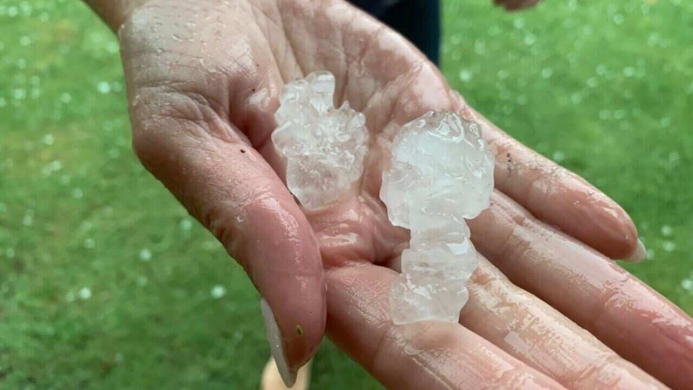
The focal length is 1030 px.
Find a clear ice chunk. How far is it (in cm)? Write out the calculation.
Location: (437, 212)
Opposite edges: (428, 318), (445, 114)
Size in pixels = sqrt((445 - 428)^2 + (318 - 114)^2) = 205 px
Real size ≈ 4.6 cm
Depth = focal length * real size / size in pixels = 1030 * 4.6 / 205 = 23.1 cm
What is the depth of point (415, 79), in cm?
28.0
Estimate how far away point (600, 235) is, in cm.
24.3
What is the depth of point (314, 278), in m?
0.212
